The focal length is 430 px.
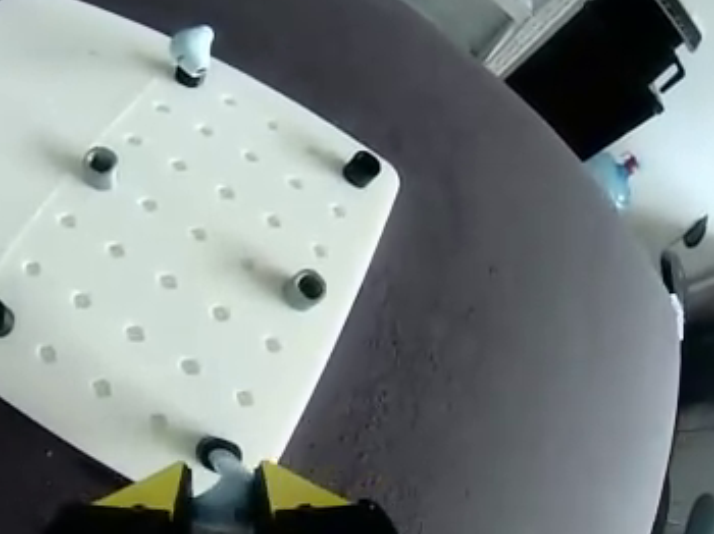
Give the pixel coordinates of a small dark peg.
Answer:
(217, 455)

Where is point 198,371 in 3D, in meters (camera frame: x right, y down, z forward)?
(-0.049, 0.033, 0.125)

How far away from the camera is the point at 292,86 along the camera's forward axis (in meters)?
0.194

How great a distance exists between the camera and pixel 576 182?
1.034 feet

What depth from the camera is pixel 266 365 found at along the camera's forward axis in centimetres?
13.7

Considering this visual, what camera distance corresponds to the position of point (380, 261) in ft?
0.599

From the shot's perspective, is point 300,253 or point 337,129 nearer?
point 300,253

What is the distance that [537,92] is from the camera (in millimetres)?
1317

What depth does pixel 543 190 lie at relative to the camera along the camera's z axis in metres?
0.278

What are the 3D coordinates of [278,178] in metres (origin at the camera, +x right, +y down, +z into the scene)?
(-0.029, -0.035, 0.163)

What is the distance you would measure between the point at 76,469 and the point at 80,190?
9.4 centimetres

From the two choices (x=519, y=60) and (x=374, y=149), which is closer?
(x=374, y=149)

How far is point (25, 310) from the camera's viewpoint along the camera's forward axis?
10.3 centimetres

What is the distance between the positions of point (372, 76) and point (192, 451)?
0.676 feet

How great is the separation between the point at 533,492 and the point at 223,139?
224mm

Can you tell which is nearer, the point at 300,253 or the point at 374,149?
the point at 300,253

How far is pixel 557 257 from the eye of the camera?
26.0cm

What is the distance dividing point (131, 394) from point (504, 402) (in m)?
0.167
